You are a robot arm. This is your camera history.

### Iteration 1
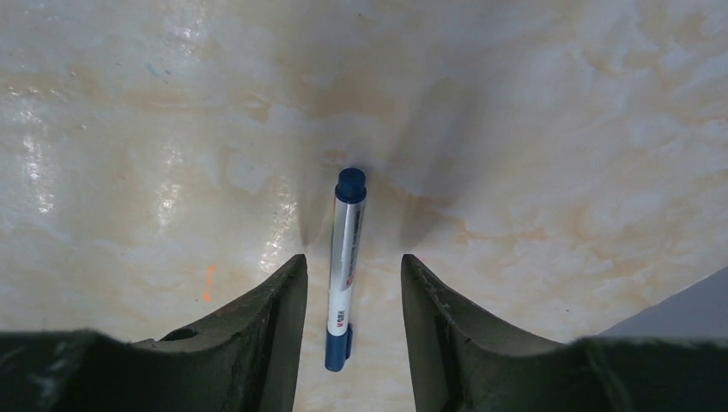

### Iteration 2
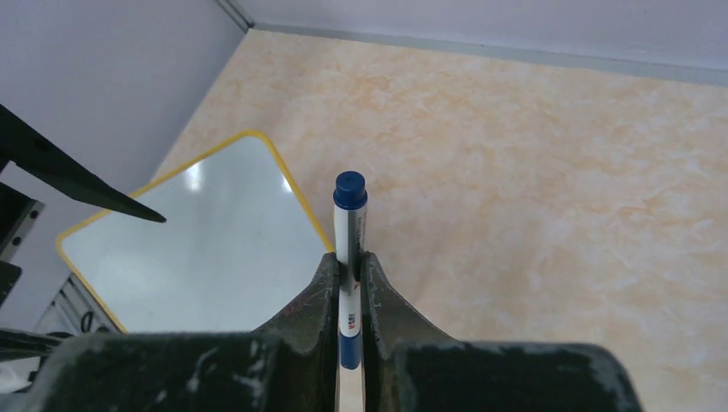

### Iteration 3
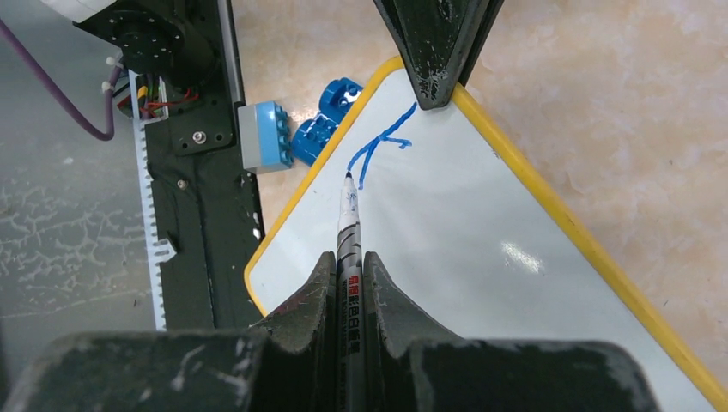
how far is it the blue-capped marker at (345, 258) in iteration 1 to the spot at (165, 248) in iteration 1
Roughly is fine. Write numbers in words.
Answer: Three inches.
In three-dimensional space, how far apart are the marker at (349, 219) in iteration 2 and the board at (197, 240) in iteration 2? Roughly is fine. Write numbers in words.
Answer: Fifteen inches.

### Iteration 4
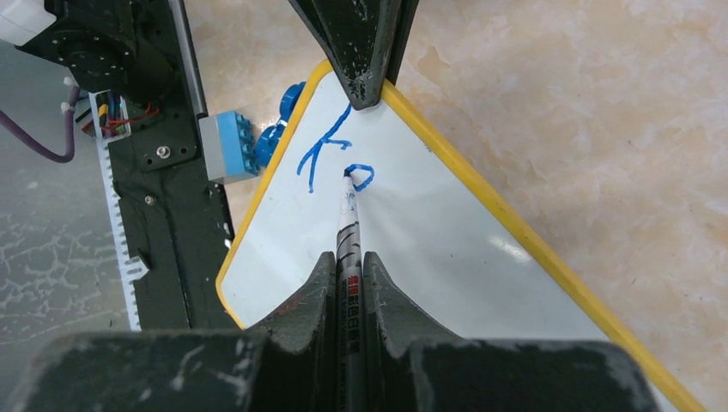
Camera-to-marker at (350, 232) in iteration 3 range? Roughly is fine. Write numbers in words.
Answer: Six inches.

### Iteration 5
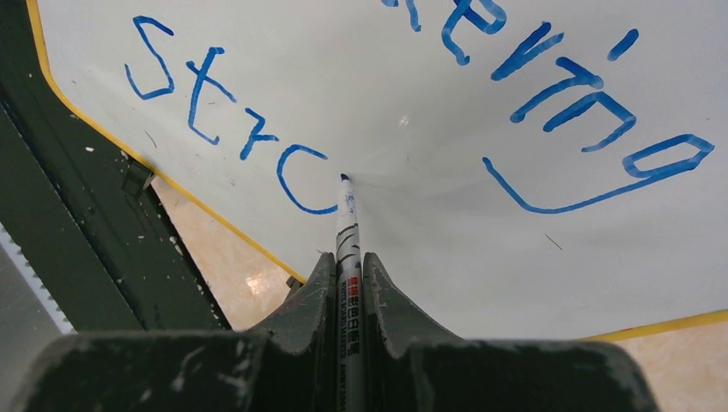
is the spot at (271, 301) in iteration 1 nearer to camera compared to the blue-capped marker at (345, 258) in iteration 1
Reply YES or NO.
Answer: YES.
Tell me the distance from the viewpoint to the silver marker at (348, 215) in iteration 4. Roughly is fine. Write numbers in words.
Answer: Six inches.
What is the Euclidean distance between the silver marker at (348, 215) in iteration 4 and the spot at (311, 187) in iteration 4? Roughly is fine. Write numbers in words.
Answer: Two inches.
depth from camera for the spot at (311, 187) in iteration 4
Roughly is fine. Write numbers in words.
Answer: Eight inches.
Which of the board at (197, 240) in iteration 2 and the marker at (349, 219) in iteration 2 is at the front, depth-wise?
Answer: The marker.
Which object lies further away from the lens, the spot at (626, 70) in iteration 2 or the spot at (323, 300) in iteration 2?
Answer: The spot at (626, 70) in iteration 2.
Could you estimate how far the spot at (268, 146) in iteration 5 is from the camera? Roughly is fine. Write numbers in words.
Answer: Eight inches.
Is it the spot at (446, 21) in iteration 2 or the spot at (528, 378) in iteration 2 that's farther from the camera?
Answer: The spot at (446, 21) in iteration 2.
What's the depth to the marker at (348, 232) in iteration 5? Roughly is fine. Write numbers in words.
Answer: Six inches.
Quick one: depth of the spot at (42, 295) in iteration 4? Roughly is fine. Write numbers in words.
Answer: Sixteen inches.
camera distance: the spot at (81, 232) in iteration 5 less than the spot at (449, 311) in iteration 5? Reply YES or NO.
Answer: NO.
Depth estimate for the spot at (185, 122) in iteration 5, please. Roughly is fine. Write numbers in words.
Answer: Nine inches.
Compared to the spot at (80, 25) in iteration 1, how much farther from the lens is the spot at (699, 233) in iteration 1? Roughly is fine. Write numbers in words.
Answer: Two inches.
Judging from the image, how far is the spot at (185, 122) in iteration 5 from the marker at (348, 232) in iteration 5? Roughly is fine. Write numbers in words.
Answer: Five inches.
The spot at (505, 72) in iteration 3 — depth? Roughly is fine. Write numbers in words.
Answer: Fourteen inches.
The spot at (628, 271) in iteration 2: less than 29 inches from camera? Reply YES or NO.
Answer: YES.
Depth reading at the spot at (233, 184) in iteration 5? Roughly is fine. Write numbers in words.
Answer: Nine inches.
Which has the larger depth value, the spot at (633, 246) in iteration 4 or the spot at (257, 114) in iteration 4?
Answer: The spot at (257, 114) in iteration 4.
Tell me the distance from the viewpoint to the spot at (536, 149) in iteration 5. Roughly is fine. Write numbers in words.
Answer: Six inches.
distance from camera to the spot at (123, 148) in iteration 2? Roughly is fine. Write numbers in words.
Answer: Thirty-three inches.
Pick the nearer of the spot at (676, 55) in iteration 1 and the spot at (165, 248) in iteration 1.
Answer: The spot at (676, 55) in iteration 1.
